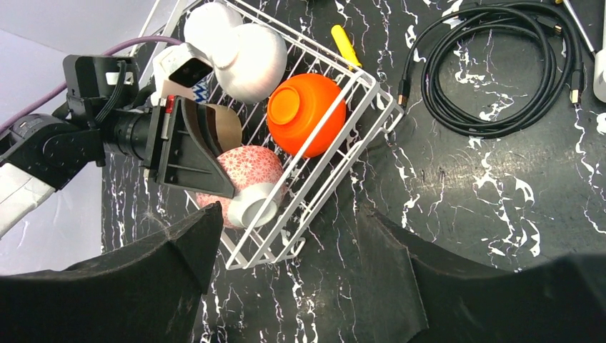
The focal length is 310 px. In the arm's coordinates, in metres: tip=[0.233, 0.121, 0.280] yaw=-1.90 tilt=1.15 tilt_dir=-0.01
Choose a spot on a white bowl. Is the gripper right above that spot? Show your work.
White bowl: pixel (249, 60)
Going straight down, the gripper lands at: (423, 220)
Offset right in the image ~ -0.185 m
Offset up in the image ~ 0.218 m
Image right, in the arm's axes = (cos(yaw), sin(yaw)) = (cos(-1.90), sin(-1.90)) = (-0.323, -0.946)
Image up, in the arm's axes = (-sin(yaw), cos(yaw)) = (0.946, -0.323)
Move = offset right * image right + offset up * image up = -0.185 * (-0.323, -0.946) + 0.218 * (0.946, -0.323) = (0.266, 0.105) m
New position = tip + move = (0.233, 0.121) + (0.266, 0.105) = (0.499, 0.226) m
Distance to move = sqrt(0.266**2 + 0.105**2) = 0.286 m
Lined up (within 0.02 m)? 0.286 >= 0.02, so no
